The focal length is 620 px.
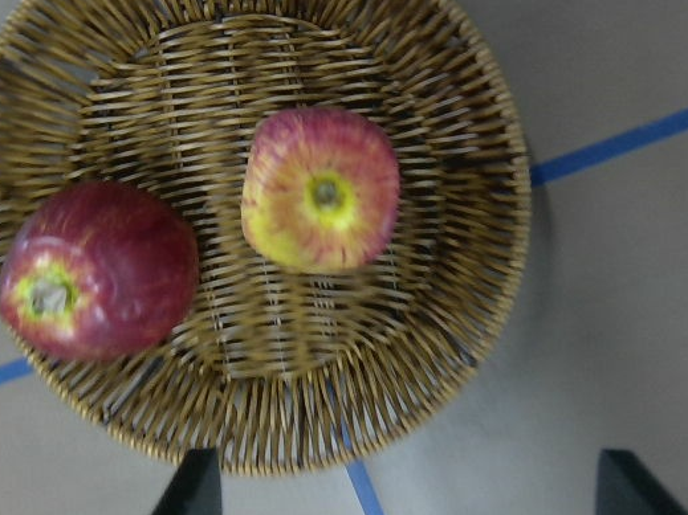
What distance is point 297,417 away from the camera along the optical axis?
1.034ft

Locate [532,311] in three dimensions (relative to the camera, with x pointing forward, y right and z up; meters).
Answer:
(0.319, 0.097, -0.028)

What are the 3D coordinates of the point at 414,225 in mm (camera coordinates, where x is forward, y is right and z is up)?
(306, 35, 16)

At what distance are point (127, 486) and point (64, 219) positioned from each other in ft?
0.605

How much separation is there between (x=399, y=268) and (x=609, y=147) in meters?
0.116

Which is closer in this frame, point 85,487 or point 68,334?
point 68,334

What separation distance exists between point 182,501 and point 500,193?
7.84 inches

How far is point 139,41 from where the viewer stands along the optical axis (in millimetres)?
292

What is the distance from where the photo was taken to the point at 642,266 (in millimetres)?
310

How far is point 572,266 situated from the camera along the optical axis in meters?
0.312

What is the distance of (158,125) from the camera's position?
0.303 meters

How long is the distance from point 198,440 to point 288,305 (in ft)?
0.266

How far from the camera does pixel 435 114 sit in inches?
11.35

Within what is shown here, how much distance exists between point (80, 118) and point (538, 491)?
311mm

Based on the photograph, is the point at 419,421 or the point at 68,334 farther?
the point at 419,421

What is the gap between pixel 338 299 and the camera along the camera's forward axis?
1.038 feet

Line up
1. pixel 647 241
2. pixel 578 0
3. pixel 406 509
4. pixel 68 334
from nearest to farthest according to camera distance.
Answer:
1. pixel 68 334
2. pixel 578 0
3. pixel 647 241
4. pixel 406 509

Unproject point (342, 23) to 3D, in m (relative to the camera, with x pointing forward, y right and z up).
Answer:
(0.284, -0.001, 0.107)

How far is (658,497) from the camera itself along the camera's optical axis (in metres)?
0.114

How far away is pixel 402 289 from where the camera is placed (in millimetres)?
313

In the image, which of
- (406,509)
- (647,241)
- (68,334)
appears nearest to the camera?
(68,334)

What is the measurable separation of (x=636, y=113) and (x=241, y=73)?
18.8 cm

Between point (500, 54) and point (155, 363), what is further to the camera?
point (155, 363)
